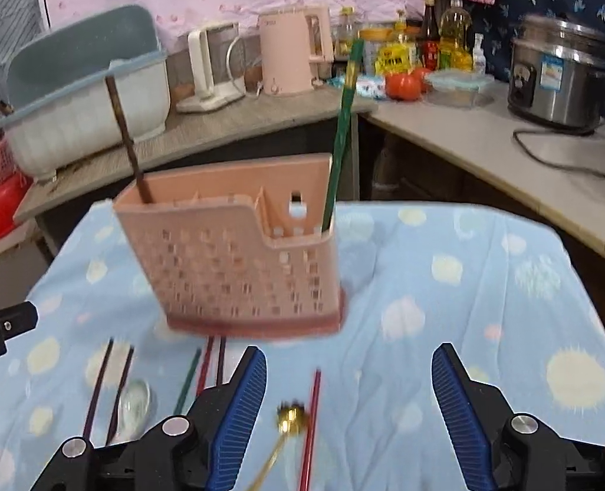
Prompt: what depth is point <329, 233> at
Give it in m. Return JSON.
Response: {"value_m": 0.277}

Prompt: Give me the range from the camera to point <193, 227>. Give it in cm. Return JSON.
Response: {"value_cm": 27.3}

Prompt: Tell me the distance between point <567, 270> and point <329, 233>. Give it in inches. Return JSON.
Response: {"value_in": 10.8}

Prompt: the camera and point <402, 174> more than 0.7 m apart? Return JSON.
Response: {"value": true}

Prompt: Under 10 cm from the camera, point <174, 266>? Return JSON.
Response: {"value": false}

